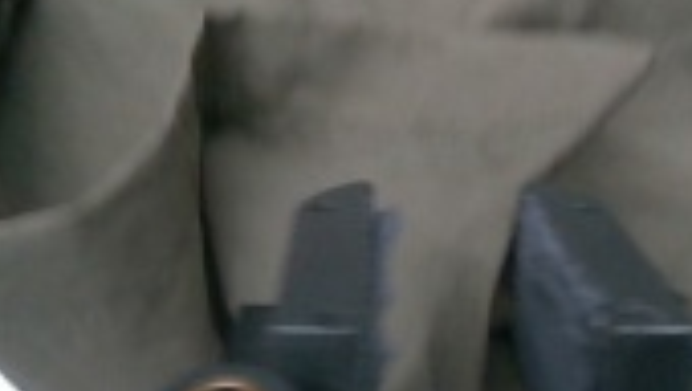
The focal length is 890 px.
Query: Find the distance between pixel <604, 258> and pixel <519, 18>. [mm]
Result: 111 mm.
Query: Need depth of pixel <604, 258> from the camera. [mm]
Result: 87 mm.
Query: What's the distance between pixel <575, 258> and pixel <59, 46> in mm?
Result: 166 mm.
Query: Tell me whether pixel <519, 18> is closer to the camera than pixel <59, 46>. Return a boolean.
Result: True
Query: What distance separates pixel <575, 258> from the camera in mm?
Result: 86 mm.
